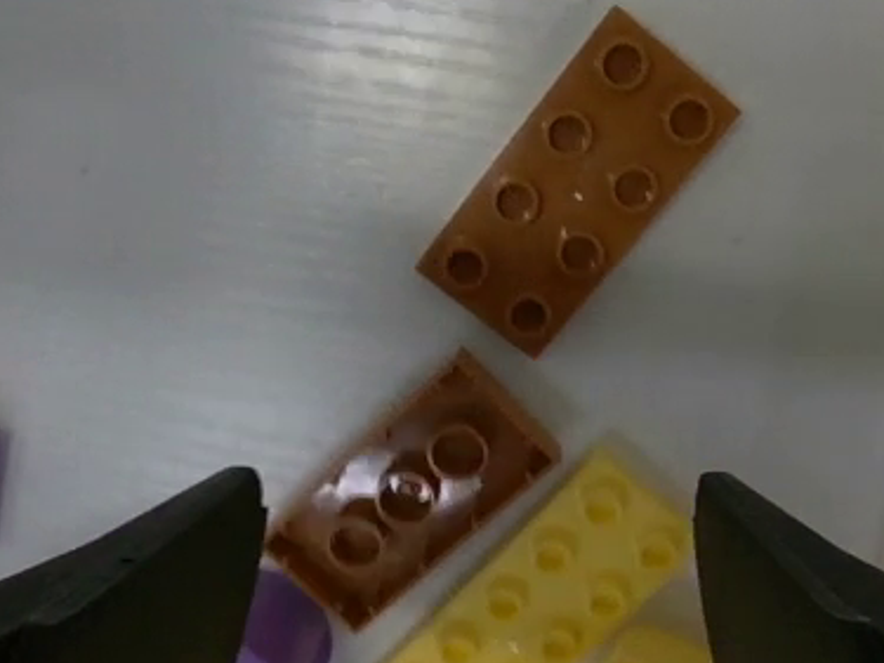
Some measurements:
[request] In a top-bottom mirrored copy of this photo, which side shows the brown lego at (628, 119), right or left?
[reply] right
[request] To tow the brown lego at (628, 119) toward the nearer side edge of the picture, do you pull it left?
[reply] no
